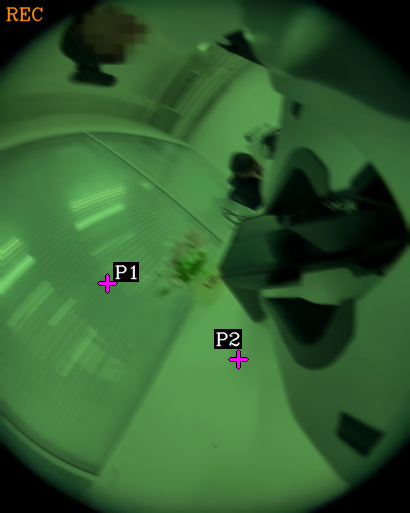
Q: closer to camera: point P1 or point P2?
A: Point P2.
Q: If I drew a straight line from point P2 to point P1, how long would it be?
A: 14.6 in.
